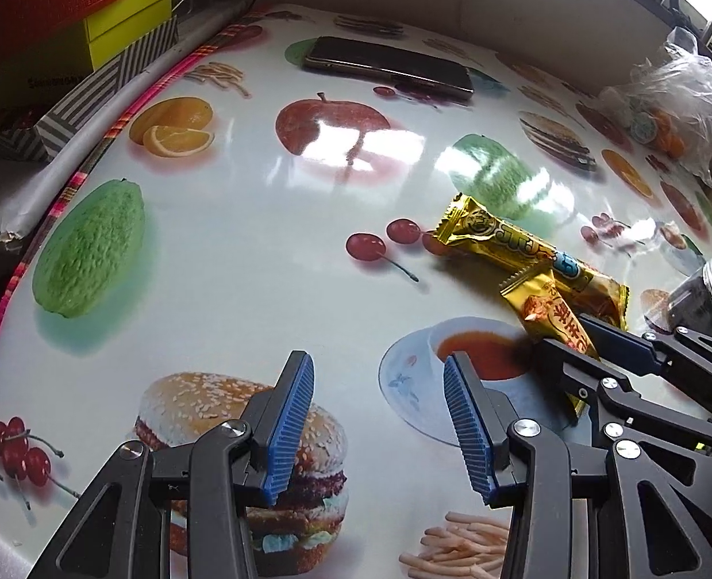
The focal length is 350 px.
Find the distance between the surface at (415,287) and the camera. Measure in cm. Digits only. 17.5
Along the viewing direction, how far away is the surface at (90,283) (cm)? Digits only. 14.4
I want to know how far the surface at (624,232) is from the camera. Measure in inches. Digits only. 9.3
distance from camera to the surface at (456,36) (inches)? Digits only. 16.2
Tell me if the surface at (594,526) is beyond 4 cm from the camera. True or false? True
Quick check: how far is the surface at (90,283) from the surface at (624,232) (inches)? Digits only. 15.0
